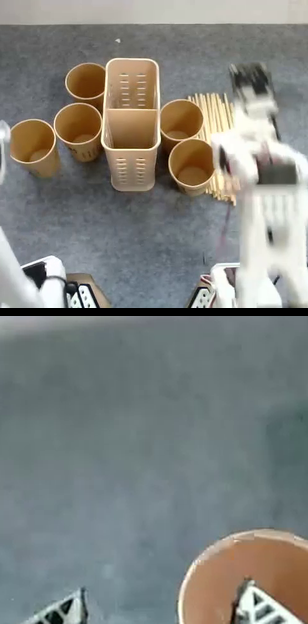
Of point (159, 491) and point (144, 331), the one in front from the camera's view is point (159, 491).
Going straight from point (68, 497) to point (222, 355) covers 15.1 cm.
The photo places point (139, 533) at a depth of 36.4 cm.
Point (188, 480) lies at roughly 37.5 cm from the camera.
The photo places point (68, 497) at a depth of 39.1 cm.
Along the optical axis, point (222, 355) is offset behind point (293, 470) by 6.2 cm.
